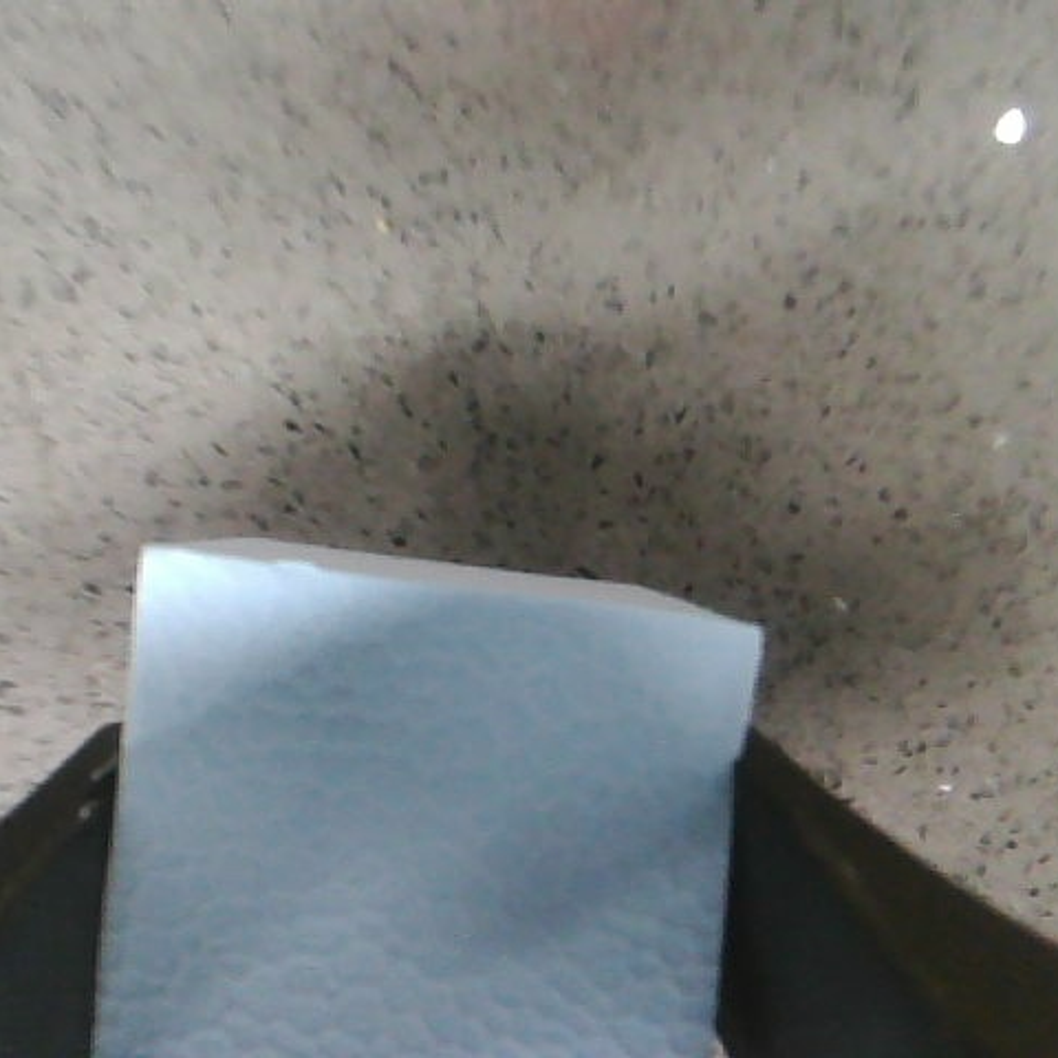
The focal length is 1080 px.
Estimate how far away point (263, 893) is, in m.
0.097
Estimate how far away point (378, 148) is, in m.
0.192
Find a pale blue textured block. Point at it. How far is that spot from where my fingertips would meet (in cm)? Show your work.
Where the fingertips would meet: pixel (439, 801), depth ≈ 11.7 cm
Pale blue textured block: pixel (426, 810), depth ≈ 9.8 cm
Forward = object depth − fingertip depth = 9.8 − 11.7 = -1.9 cm
Right of the fingertips ≈ -0.2 cm
Down from the fingertips ≈ -0.4 cm
Total distance = √(forward² + right² + down²) = √((-1.9)² + (-0.2)² + (-0.4)²) = 2.0 cm
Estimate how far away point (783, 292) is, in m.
0.192
